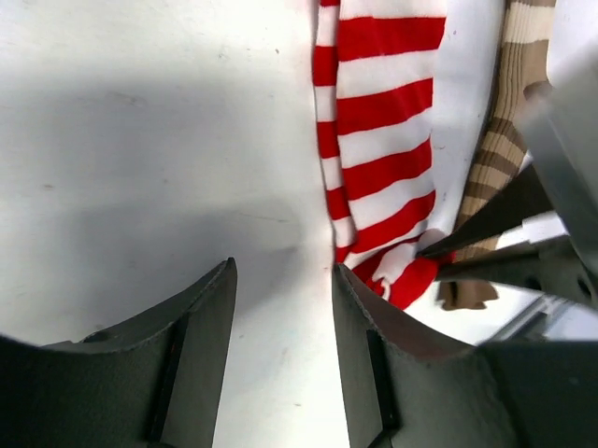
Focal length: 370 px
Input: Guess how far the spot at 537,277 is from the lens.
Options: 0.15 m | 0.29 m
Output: 0.15 m
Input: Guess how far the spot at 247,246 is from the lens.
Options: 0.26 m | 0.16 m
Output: 0.16 m
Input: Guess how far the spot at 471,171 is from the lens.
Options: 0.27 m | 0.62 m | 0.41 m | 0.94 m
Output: 0.27 m
